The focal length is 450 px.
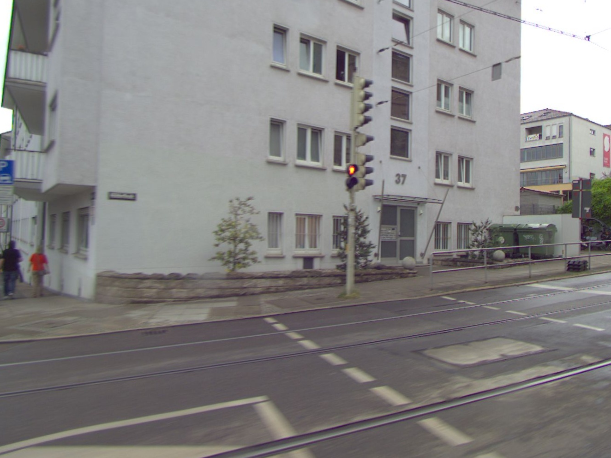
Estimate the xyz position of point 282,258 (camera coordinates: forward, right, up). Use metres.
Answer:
(14.03, -0.67, -0.88)

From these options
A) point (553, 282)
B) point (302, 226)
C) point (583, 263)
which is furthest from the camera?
point (583, 263)

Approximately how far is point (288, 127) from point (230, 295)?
5.77 metres

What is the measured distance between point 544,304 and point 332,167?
8.01 m

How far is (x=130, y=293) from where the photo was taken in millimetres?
10460

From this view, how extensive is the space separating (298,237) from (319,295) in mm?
4308

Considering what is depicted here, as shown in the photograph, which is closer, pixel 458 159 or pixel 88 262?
pixel 88 262

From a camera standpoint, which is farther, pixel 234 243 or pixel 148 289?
pixel 234 243

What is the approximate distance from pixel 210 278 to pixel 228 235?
1.67 meters

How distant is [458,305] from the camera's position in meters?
9.17

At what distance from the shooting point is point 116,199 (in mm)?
11401

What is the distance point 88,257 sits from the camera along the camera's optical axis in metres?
11.5

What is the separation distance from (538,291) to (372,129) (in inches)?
309

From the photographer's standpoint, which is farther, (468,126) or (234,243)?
(468,126)

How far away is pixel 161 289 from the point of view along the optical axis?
10.3 m

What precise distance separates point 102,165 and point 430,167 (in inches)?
464

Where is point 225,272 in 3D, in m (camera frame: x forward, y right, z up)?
(10.70, -1.82, -0.97)

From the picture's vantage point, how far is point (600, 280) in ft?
41.1

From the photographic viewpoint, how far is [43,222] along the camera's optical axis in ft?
69.7

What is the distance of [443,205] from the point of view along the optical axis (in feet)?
59.8

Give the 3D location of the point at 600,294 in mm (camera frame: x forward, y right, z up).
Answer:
(10122, 6843, -1456)

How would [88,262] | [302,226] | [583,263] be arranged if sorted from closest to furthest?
[88,262], [302,226], [583,263]

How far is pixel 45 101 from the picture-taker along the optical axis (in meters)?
13.6
